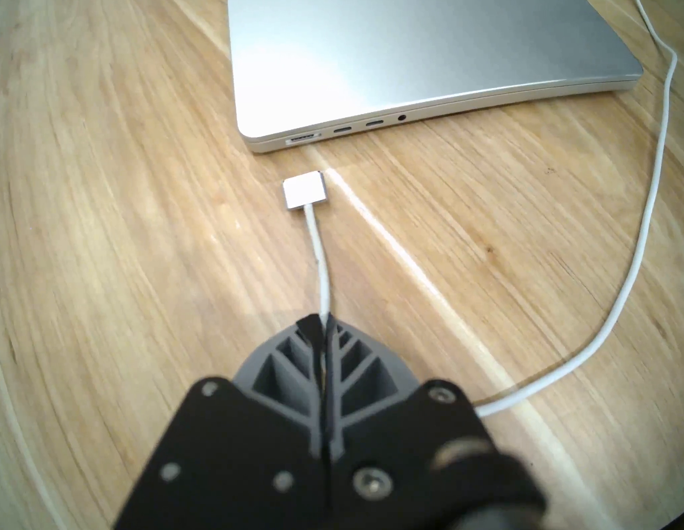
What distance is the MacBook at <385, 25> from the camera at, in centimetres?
Looking through the camera, the MacBook at <385, 25> is about 15.0 cm away.
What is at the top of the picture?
It is a silver laptop.
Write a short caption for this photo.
A gripper holds a white charging cable near a laptop on a wooden table.
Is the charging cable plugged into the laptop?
No, it's unplugged
